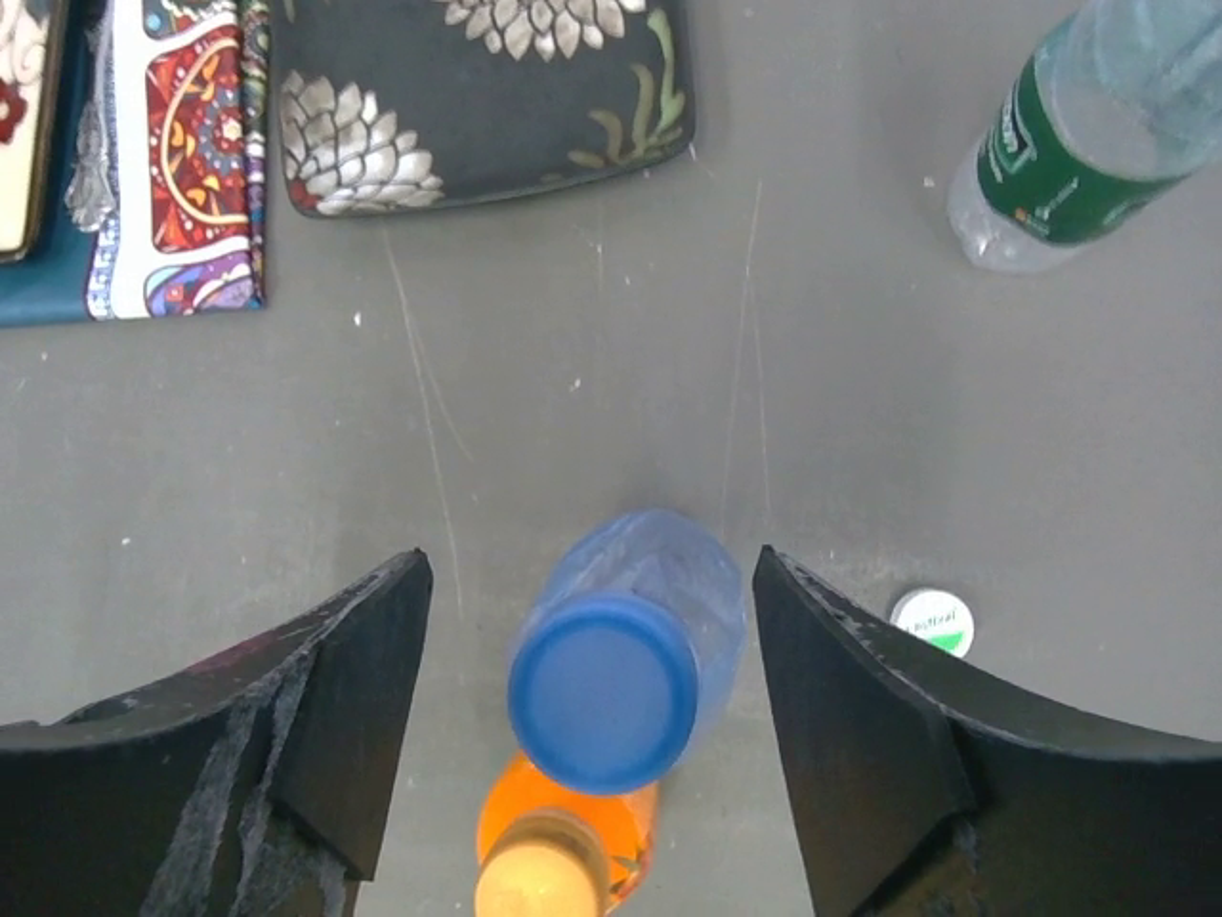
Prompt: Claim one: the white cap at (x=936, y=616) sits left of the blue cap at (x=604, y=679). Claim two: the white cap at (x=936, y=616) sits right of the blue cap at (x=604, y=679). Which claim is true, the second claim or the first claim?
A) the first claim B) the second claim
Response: B) the second claim

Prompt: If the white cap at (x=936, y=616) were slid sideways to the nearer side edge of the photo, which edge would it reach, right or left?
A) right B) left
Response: A) right

